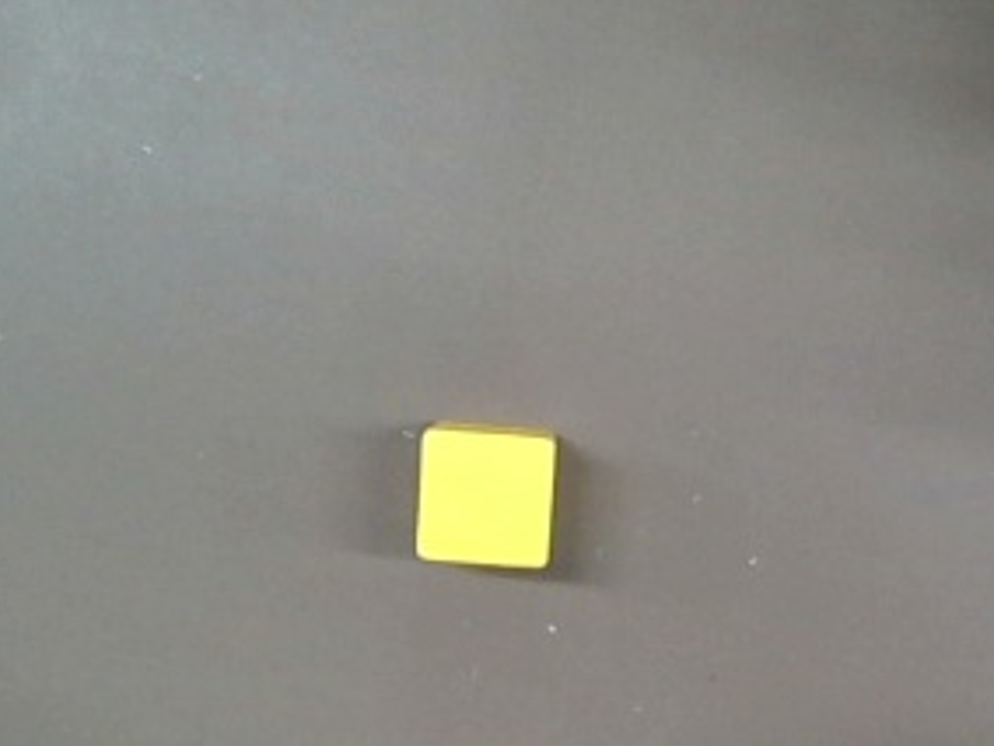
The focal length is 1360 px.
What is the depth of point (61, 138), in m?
0.53
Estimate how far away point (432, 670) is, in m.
0.57
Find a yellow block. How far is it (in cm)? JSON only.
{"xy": [484, 474], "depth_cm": 50.7}
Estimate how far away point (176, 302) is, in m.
0.54
